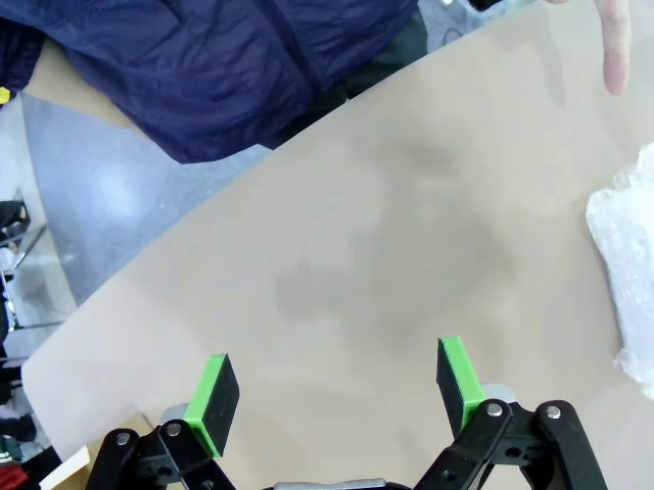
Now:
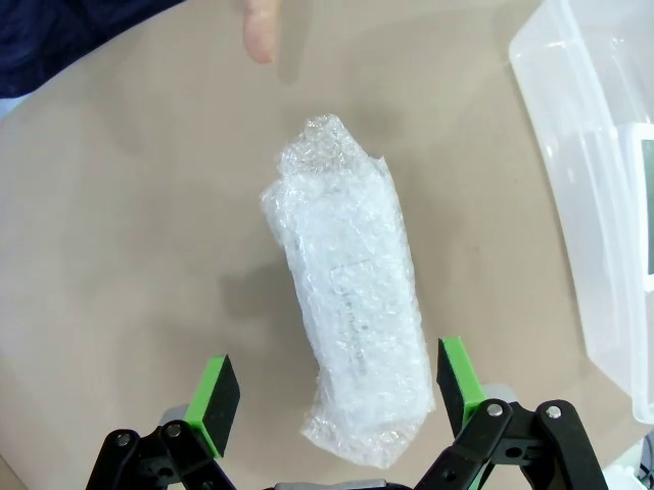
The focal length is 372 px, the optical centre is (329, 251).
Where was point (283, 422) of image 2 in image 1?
[588, 409]
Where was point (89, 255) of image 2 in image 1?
[414, 297]
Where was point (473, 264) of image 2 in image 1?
out of view
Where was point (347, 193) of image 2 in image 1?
out of view
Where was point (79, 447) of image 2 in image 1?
out of view
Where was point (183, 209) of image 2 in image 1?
[508, 238]
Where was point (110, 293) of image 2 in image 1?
[440, 329]
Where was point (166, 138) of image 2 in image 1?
[480, 177]
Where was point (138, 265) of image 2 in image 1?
[470, 297]
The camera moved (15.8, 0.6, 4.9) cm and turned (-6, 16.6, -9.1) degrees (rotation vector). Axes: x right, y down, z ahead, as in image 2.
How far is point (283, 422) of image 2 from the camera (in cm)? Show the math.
In image 1: (588, 409)
Lens distortion: too large to triangulate
Depth by eye: about 26.4 cm
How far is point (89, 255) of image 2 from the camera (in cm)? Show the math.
In image 1: (414, 297)
Lens distortion: too large to triangulate
Depth by eye: about 23.7 cm
